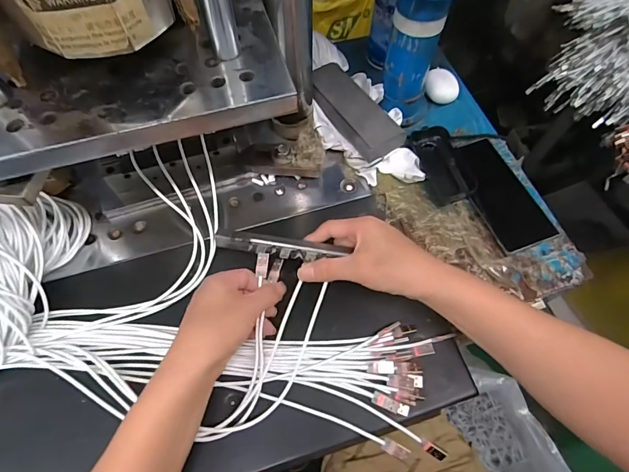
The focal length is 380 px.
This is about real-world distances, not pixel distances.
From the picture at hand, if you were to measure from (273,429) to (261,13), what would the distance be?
49.7 cm

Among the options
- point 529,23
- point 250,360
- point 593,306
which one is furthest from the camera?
point 529,23

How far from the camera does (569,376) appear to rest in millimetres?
324

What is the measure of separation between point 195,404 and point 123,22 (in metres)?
0.29

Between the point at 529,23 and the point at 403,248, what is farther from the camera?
the point at 529,23

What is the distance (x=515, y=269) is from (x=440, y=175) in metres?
0.15

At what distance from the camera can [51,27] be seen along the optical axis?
0.854 feet

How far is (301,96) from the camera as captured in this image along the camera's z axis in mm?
477

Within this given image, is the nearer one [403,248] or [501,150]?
[403,248]

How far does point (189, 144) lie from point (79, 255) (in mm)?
188

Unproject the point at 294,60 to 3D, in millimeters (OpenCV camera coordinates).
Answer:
(-22, -199, 434)

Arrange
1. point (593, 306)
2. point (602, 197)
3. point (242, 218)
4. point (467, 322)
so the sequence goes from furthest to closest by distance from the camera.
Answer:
1. point (602, 197)
2. point (593, 306)
3. point (242, 218)
4. point (467, 322)

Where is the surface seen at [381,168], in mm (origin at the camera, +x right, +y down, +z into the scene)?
(88, -89, 506)

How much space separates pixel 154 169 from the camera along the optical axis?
47.2cm

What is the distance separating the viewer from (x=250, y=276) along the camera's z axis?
413mm

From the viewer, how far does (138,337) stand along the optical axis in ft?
1.35

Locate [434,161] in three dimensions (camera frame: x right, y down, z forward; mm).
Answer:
(161, -99, 512)

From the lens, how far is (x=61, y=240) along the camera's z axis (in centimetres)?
44.3

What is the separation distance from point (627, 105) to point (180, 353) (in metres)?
0.73

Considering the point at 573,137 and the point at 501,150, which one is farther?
the point at 573,137

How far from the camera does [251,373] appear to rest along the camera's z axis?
394 millimetres

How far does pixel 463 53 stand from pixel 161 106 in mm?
1583

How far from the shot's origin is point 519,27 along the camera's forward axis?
58.41 inches
